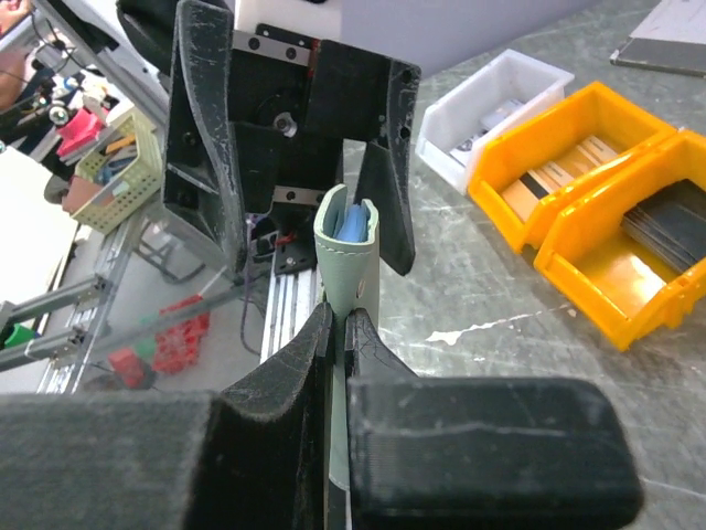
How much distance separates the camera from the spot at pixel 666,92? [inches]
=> About 20.8 in.
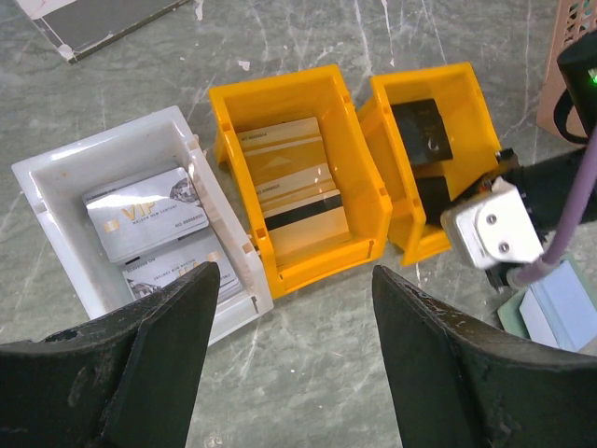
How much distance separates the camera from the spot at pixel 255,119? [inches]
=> About 13.3 in.
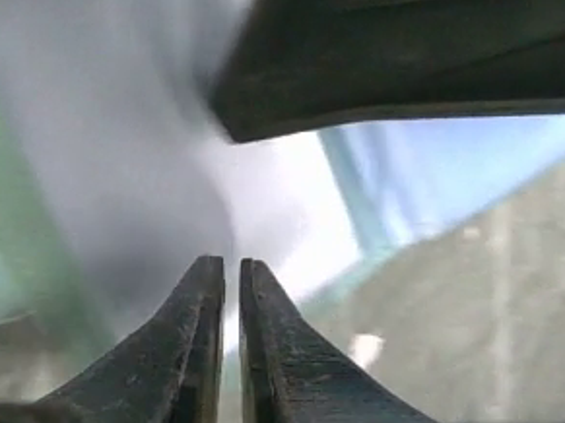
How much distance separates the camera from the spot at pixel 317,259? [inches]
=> About 6.7 in.
